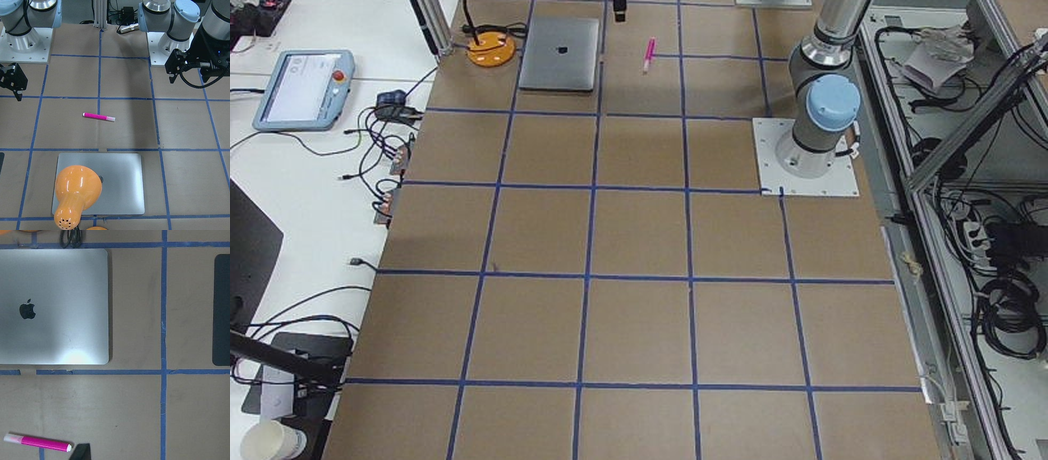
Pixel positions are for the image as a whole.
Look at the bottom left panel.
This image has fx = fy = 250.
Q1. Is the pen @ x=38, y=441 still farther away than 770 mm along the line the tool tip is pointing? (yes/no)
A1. No.

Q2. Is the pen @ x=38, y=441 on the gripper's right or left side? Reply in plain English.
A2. In this image, the pen @ x=38, y=441 sits on the gripper's left.

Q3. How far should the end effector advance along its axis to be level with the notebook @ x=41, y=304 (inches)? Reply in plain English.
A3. In the pointing direction, the distance still to close between the jaws and the notebook @ x=41, y=304 is 12.4 in.

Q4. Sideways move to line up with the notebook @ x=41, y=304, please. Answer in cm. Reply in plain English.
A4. The lateral shift required before the jaws line up with the notebook @ x=41, y=304 is 20.8 cm to the left.

